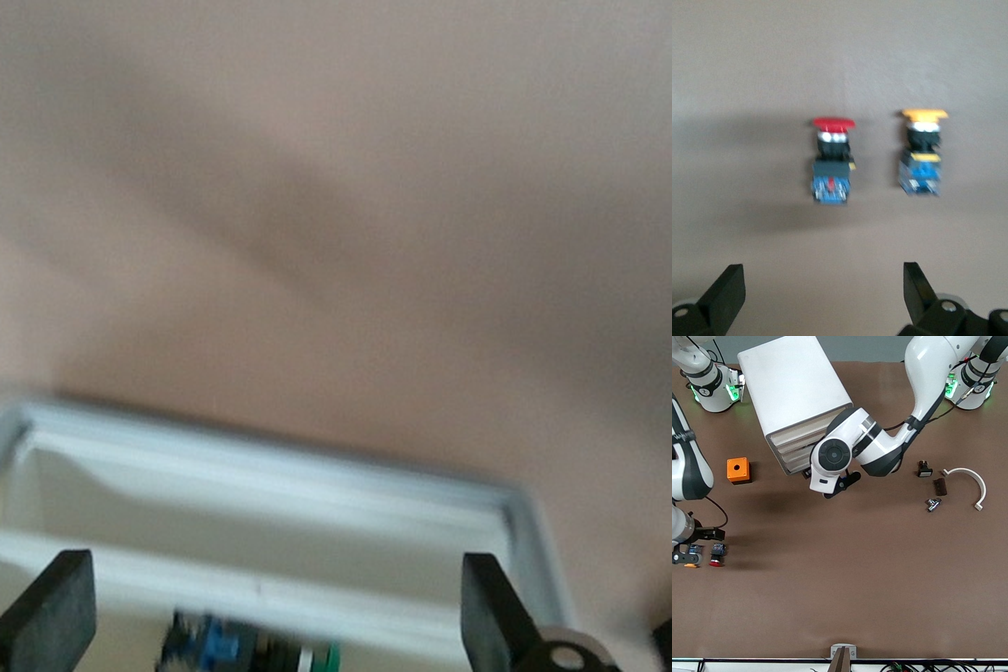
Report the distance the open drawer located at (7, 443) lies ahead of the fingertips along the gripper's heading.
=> approx. 5.7 inches
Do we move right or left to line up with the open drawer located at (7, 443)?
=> left
